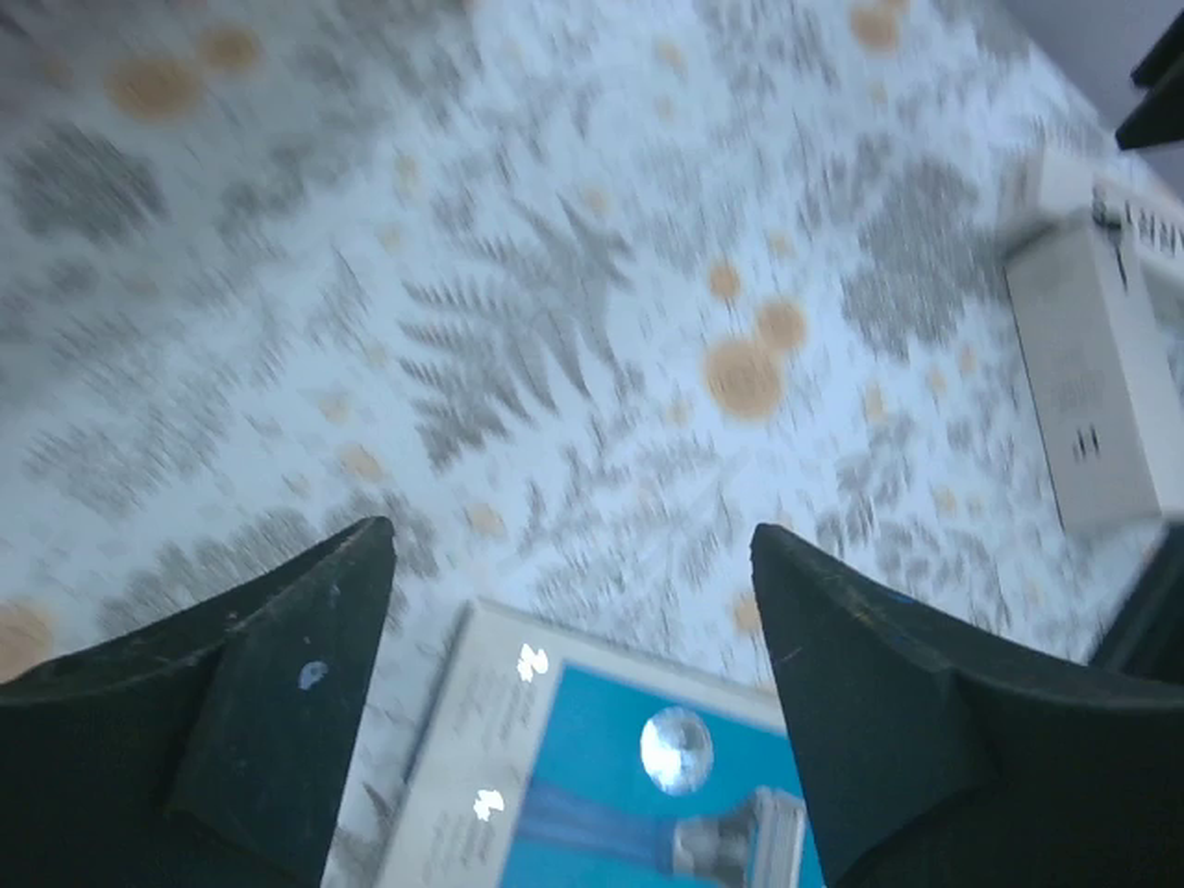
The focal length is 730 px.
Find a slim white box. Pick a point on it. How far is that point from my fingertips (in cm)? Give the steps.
Where the fingertips would meet: at (570, 538), depth ≈ 14.9 cm
Slim white box: at (1103, 389), depth ≈ 37.9 cm
Forward = object depth - fingertip depth = 37.9 - 14.9 = 23.0 cm
Right of the fingertips ≈ 28.0 cm
Down from the fingertips ≈ -5.0 cm
Total distance = √(forward² + right² + down²) = √(23.0² + 28.0² + (-5.0)²) = 36.6 cm
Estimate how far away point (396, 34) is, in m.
0.375
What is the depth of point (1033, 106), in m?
0.492
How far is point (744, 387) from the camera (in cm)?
37.3
